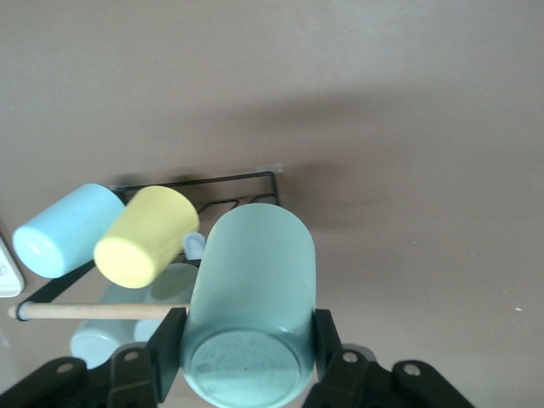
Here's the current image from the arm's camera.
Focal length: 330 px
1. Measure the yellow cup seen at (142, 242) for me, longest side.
I'd guess 101 mm.
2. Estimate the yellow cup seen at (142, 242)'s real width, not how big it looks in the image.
My estimate is 63 mm.
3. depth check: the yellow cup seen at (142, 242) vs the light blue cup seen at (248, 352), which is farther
The yellow cup is farther.
